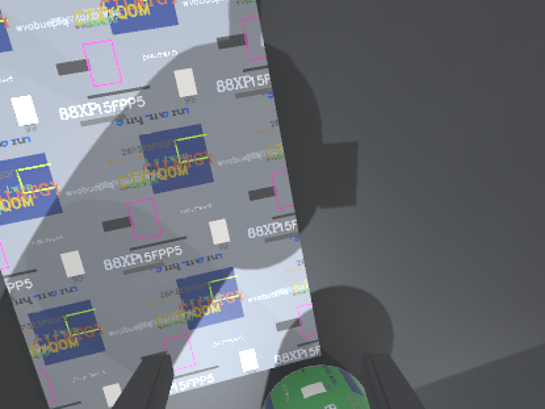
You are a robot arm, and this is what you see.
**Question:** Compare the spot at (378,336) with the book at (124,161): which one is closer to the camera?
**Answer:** The book at (124,161) is in front.

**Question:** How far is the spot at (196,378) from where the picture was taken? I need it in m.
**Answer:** 0.194 metres, roughly.

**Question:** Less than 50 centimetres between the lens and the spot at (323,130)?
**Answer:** yep

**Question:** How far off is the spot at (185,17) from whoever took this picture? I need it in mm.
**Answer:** Depth: 180 millimetres.

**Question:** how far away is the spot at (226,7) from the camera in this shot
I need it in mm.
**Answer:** It's roughly 182 millimetres from the lens.

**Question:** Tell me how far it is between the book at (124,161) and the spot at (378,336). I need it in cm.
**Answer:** approx 19.0 centimetres

